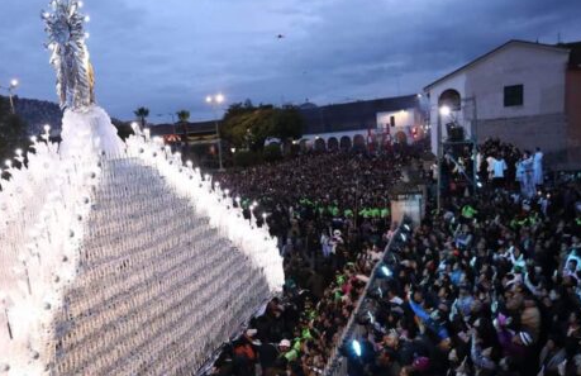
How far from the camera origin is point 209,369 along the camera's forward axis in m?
10.8

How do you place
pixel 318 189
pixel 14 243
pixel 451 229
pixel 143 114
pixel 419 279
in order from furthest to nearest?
pixel 143 114
pixel 318 189
pixel 451 229
pixel 419 279
pixel 14 243

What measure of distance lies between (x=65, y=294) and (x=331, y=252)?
39.4 feet

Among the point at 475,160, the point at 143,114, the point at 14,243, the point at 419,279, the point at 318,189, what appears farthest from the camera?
the point at 143,114

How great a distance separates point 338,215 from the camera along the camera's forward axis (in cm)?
2333

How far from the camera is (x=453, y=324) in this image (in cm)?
903

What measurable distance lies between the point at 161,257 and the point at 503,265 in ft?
24.9

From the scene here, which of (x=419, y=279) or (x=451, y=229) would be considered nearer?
(x=419, y=279)

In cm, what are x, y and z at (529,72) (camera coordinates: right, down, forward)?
(1721, -825, 3920)

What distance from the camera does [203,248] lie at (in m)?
11.9

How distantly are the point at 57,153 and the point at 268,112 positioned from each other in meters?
53.5

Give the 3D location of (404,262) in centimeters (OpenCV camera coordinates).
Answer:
(290, 194, 1326)

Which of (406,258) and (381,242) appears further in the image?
(381,242)

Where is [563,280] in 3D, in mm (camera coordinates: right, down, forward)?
(5203, 1792, 10120)

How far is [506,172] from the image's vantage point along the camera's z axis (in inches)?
993

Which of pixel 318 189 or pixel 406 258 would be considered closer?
pixel 406 258

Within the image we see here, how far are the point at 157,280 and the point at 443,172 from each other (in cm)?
1815

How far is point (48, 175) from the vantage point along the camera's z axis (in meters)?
10.5

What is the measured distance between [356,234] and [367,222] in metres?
1.54

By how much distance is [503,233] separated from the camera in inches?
577

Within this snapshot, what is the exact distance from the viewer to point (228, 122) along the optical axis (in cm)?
7137

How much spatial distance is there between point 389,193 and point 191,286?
12.0 meters

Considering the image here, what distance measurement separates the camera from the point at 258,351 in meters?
10.8
